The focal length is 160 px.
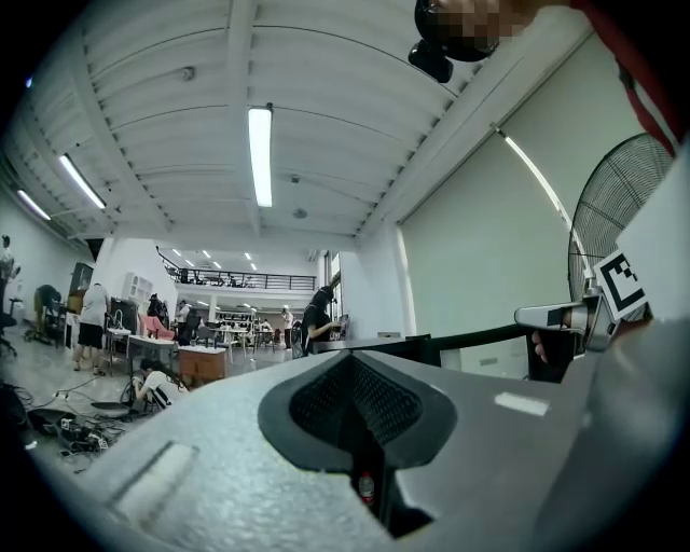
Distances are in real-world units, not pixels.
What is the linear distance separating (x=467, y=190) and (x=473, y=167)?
253 mm

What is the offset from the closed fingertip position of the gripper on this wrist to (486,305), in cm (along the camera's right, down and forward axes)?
(119.9, 22.9, 103.3)

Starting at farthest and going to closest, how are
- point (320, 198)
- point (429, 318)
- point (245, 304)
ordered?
point (245, 304)
point (320, 198)
point (429, 318)

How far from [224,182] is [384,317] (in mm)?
2922

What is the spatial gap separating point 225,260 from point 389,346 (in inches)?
210.62

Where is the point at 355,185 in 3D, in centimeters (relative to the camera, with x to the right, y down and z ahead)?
(10.8, -120.7, 208.7)

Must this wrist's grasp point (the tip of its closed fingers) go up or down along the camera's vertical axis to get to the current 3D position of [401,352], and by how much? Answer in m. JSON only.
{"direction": "down", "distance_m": 0.217}

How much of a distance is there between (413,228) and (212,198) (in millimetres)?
3001

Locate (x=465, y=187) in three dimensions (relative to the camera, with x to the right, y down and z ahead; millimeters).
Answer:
(1218, -893, 1350)

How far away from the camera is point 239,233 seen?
104.27 inches

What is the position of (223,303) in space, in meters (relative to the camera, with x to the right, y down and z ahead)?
(-3.972, 0.977, 4.448)

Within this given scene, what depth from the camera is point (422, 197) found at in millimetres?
1910

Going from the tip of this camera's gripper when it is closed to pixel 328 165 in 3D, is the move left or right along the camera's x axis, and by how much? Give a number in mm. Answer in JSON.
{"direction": "left", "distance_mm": 237}

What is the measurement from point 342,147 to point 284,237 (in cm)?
193.5

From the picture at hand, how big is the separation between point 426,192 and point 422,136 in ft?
2.219

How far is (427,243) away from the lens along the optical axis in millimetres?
1869

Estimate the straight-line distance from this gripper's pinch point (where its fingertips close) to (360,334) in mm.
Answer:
3041

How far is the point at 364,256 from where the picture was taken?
9.971 feet

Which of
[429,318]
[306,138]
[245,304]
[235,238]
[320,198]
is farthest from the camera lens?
[245,304]

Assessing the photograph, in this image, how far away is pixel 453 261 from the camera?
1.512 meters

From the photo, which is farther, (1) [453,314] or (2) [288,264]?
(2) [288,264]

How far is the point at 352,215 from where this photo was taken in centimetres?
268.3

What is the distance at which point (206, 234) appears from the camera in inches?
95.83

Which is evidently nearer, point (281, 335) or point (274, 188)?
point (274, 188)

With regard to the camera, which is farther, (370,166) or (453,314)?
(370,166)

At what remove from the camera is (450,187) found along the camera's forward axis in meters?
1.529

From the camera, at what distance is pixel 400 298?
1991 mm
